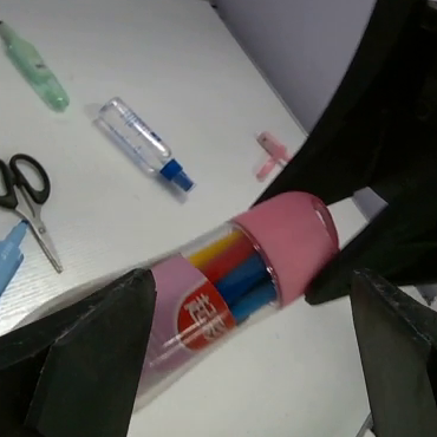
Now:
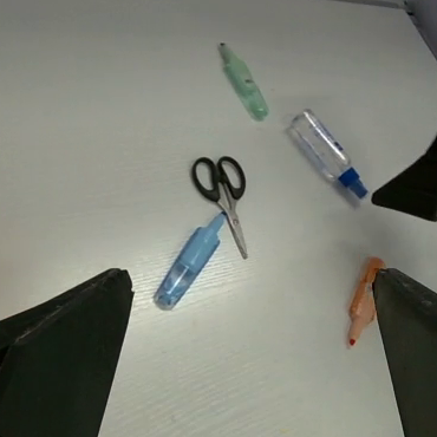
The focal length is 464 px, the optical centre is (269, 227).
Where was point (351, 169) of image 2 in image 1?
[172, 161]
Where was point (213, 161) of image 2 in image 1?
[3, 160]
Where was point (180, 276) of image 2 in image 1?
out of view
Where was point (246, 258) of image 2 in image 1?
[61, 271]
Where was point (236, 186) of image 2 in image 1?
[38, 188]
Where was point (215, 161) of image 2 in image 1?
[6, 160]
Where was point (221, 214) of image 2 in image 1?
[22, 223]
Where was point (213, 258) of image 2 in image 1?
[16, 277]
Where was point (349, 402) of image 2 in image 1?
[202, 411]
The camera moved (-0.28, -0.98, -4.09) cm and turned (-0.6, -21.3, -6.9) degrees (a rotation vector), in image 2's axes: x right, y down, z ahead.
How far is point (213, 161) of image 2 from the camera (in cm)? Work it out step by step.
Match in image 1: (3, 160)
Lens distortion: small
With the camera's turn undone = (3, 160) rotated by (0.6, 21.3, 6.9) degrees = (207, 145)
Shift in y = 145 - 161 = -16 px
Pixels from centre = 145 - 227 = -82 px
Depth = (focal length × move down - pixels from centre × move ahead) / shift = (464 × (-0.98) - (-82) × (-4.09)) / (-16) = (-454.72 - 335.38) / (-16) = -790.1 / (-16) = 49.4 cm
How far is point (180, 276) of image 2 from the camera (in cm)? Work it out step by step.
Match in image 1: out of view, so can't triangulate
Depth ≈ 41.1 cm
